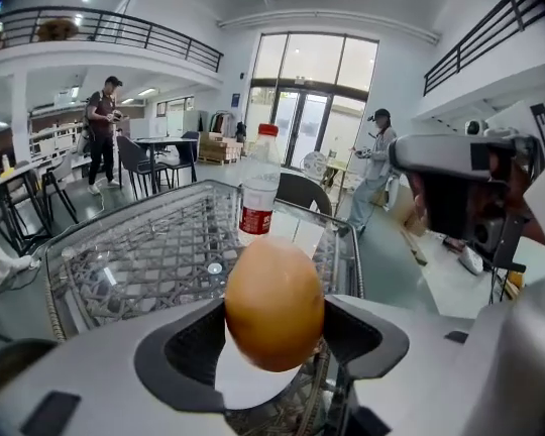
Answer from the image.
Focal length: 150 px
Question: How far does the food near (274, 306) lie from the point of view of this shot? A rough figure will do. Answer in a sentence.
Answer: Looking through the camera, the food near (274, 306) is about 8 cm away.

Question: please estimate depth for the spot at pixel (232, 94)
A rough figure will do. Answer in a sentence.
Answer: The distance between the lens and the spot at pixel (232, 94) is 391 cm.

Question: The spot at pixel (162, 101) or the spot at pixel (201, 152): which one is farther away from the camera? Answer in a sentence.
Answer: Of the spot at pixel (162, 101) and the spot at pixel (201, 152), the camera is farther from the spot at pixel (162, 101).

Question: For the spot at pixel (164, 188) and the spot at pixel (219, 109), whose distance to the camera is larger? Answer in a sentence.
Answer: Checking the spot at pixel (164, 188) against the spot at pixel (219, 109), the farther from the camera turns out to be the spot at pixel (219, 109).

